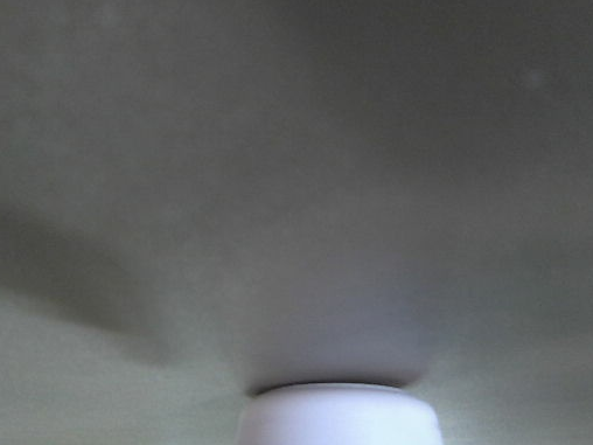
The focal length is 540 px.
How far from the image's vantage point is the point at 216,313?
93 mm

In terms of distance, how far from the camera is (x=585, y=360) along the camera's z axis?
0.14 meters

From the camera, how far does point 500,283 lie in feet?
0.29

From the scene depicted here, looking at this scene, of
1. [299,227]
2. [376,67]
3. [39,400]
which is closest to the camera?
[376,67]

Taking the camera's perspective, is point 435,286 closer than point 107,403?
Yes

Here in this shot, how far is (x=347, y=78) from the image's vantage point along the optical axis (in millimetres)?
43

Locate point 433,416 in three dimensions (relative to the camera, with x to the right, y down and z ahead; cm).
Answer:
(3.4, 4.9, 13.7)

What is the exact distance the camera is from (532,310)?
101 millimetres

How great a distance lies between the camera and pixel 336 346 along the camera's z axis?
11.7 cm

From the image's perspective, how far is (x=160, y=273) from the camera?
76 mm

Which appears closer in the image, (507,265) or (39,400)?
(507,265)

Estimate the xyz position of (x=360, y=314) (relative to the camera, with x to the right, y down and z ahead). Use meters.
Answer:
(0.011, 0.017, 0.098)

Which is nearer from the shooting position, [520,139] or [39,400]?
[520,139]

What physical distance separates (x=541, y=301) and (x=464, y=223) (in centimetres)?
4.0

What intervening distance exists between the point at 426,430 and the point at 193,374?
0.06 m

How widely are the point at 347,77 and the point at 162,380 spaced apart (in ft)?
0.38

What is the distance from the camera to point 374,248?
72 millimetres

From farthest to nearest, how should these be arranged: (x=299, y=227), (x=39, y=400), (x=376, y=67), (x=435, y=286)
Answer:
(x=39, y=400)
(x=435, y=286)
(x=299, y=227)
(x=376, y=67)

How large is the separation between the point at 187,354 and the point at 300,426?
0.094 ft

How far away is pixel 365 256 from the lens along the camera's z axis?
7.5 cm

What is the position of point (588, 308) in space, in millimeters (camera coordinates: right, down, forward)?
(54, 16, 102)

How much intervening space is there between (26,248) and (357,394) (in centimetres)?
8.2

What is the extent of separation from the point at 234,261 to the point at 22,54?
0.04 m
